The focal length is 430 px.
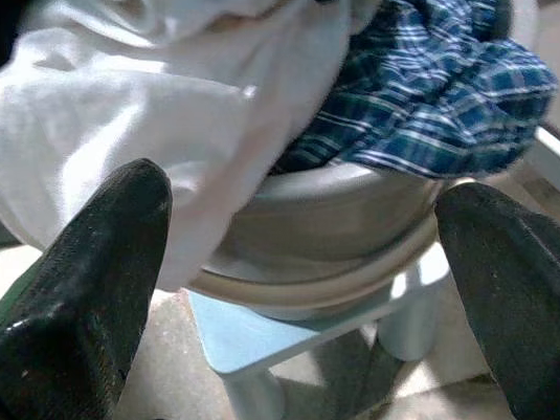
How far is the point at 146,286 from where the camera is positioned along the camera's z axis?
0.086 m

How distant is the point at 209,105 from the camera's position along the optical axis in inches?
6.29

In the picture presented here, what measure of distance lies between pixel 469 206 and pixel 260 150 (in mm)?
106

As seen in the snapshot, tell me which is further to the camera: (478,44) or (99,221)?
(478,44)

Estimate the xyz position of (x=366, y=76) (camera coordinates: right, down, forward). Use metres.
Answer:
(0.045, -0.068, 0.215)

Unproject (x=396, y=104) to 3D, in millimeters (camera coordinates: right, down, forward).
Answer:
(56, -51, 202)

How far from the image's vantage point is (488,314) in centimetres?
8.5

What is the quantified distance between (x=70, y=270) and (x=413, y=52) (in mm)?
218

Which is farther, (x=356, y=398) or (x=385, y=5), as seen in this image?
(x=356, y=398)

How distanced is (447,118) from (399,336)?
54.8 centimetres

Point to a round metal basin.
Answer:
(357,225)

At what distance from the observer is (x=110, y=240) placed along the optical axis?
67 mm

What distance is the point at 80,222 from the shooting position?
7.0 cm

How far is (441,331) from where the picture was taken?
73.1 cm

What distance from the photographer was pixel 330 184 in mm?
184

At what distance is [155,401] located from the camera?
721 millimetres

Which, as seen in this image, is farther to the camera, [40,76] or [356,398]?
[356,398]

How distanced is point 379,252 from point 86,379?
0.269 meters
